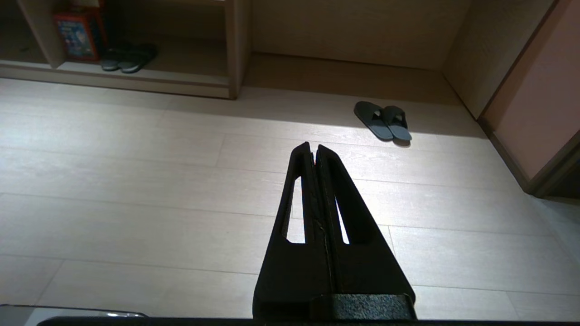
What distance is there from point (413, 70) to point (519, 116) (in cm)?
72.3

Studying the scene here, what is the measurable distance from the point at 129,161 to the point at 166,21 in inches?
38.18

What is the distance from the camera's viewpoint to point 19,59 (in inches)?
51.99

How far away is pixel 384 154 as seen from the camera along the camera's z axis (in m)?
1.197

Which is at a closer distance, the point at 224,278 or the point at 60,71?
the point at 224,278

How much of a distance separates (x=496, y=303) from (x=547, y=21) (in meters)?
1.031

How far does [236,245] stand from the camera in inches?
33.42

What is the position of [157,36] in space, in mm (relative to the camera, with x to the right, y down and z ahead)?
(-748, -708, 1618)

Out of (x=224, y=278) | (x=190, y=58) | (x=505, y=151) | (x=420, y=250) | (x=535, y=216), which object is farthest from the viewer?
(x=190, y=58)

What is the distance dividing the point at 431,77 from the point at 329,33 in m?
0.659

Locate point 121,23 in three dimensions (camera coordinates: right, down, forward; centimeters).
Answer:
(-93.7, -77.5, 160.0)

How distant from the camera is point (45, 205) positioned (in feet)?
2.902

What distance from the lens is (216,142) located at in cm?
115.7

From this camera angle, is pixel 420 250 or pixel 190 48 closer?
pixel 420 250

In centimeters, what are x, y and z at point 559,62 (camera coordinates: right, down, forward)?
(94.6, -35.7, 102.1)

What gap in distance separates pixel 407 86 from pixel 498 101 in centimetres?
45.5

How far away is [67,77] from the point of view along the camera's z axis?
1.318 metres

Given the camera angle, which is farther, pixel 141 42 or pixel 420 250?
pixel 141 42

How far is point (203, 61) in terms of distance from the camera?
1463 millimetres

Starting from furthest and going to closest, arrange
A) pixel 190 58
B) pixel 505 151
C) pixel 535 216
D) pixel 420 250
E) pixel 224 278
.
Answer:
1. pixel 190 58
2. pixel 505 151
3. pixel 535 216
4. pixel 420 250
5. pixel 224 278

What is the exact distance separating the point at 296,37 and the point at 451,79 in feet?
3.019

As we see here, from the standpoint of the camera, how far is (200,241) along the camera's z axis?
0.848 meters

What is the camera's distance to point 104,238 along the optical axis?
822 millimetres
